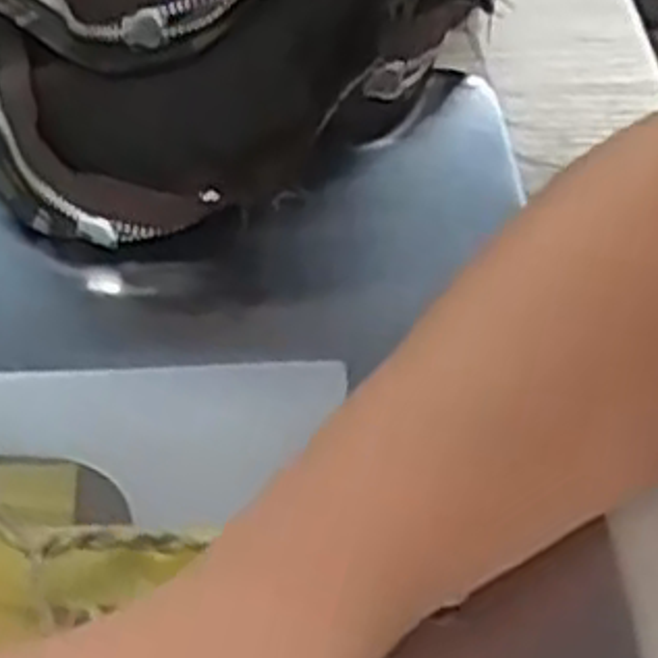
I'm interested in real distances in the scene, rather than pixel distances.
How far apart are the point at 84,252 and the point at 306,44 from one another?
9.7 cm

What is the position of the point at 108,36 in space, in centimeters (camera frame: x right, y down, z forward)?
(-7.0, -9.3, 40.2)

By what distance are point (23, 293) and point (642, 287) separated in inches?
7.33

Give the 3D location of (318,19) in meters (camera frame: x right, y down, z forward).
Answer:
(-0.004, -0.098, 0.408)

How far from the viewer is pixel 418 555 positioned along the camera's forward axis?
28.8 cm

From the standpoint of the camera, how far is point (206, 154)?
1.336ft

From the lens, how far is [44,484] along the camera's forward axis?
34.3 cm

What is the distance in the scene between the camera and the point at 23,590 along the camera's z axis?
315 mm

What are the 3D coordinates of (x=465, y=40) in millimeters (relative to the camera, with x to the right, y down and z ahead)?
(50, -108, 490)

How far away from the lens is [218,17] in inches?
15.76

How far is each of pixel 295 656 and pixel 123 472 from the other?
123 millimetres

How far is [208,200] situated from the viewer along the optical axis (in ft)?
1.32

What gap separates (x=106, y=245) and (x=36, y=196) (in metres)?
0.03

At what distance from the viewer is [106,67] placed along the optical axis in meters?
0.41

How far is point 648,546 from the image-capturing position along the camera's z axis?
0.35 meters

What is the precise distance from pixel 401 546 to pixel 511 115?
0.784ft

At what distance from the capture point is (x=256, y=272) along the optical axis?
425mm
